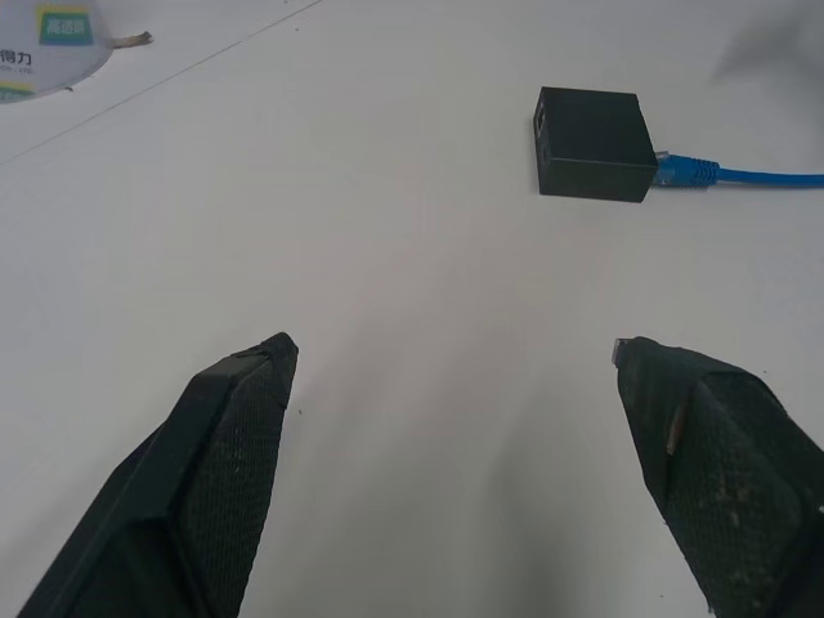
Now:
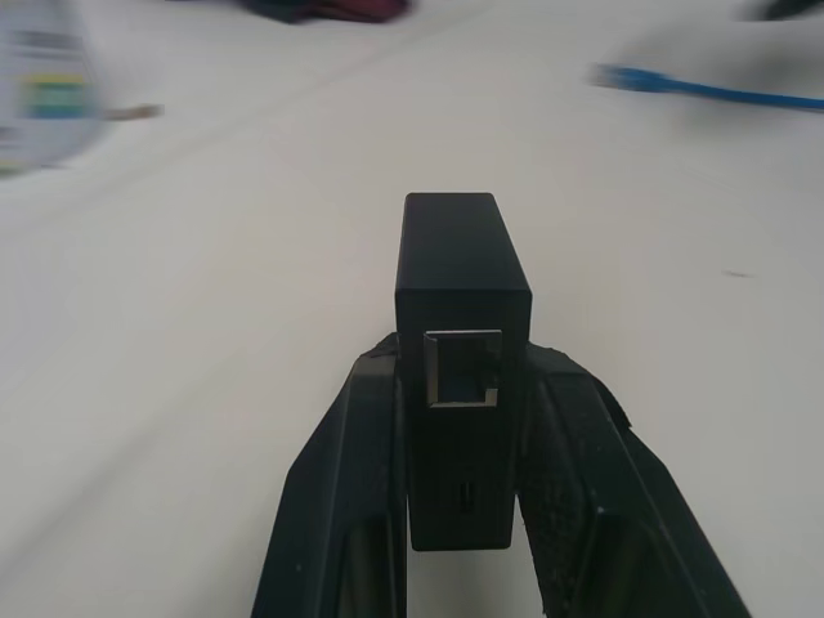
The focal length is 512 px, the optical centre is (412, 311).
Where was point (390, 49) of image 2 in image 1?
out of view
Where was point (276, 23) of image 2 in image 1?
out of view
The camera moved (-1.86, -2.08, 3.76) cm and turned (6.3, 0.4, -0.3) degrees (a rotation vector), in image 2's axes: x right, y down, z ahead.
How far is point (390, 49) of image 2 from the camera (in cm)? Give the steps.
Same point in image 1: out of view, so can't triangulate
Depth by eye ≈ 38.0 cm
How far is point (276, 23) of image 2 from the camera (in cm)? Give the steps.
Same point in image 1: out of view, so can't triangulate
Depth by eye ≈ 41.5 cm
